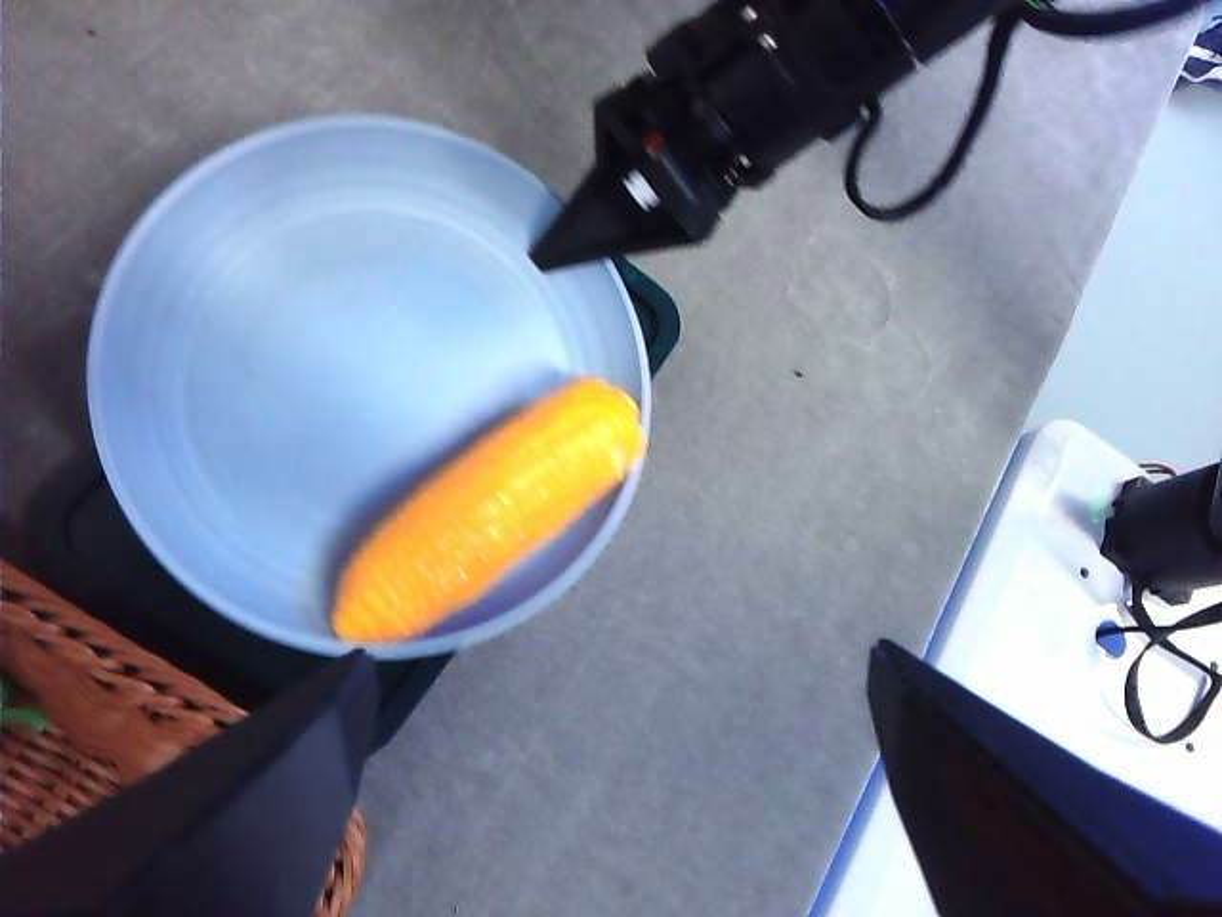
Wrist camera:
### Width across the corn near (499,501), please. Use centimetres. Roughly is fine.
5 cm

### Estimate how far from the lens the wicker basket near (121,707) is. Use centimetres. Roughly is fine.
29 cm

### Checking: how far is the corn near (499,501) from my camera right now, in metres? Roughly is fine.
0.34 m

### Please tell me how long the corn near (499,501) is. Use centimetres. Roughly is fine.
15 cm

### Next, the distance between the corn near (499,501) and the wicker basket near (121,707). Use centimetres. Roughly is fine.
14 cm

